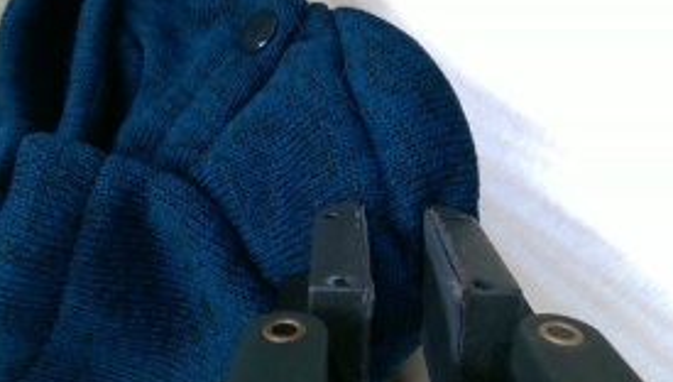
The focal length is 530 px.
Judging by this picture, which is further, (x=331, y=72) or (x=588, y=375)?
(x=331, y=72)

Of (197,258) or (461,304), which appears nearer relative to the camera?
(461,304)

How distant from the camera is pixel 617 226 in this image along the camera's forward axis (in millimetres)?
147

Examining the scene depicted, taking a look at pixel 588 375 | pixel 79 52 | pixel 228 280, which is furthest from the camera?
pixel 79 52

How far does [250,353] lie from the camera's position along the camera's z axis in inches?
2.49

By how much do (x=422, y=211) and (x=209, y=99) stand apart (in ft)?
0.210

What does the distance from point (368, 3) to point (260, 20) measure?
0.252 feet

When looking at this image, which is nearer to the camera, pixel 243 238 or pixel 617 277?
pixel 243 238

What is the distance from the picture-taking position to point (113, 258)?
12.3 cm

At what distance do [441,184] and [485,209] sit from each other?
58mm

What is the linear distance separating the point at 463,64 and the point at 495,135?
0.097ft

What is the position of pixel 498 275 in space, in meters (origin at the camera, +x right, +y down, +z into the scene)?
(0.023, 0.012, 0.076)

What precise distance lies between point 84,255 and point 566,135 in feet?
0.450

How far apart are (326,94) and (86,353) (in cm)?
8.2

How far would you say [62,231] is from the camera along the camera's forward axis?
4.79 inches

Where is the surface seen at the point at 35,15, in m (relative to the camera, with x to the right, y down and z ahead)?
(-0.100, -0.058, 0.177)

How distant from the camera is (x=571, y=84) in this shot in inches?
6.57

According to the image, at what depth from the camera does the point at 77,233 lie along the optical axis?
0.405ft

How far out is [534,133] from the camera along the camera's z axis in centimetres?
16.5

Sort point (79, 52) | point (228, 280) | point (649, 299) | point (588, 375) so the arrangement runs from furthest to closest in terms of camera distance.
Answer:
point (79, 52), point (649, 299), point (228, 280), point (588, 375)

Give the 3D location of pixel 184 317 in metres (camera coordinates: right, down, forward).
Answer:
(-0.035, 0.029, 0.122)

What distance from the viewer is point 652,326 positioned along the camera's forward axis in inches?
5.32

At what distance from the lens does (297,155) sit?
0.114m
